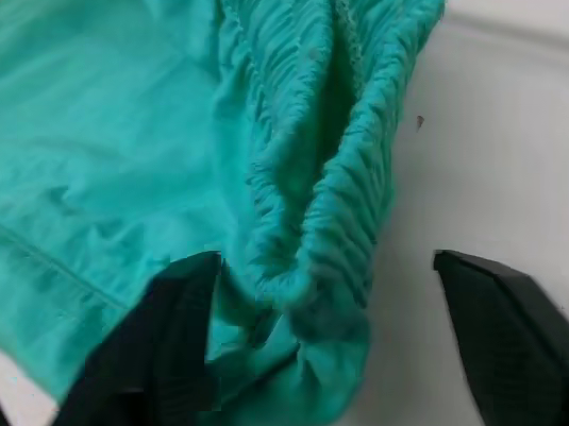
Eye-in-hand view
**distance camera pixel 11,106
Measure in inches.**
8.1in

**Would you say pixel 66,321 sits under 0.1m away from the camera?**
no

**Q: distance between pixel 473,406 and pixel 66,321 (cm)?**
11.3cm

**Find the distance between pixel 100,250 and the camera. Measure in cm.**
13.7cm

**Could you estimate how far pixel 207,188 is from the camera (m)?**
0.139m

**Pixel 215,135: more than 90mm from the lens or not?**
yes

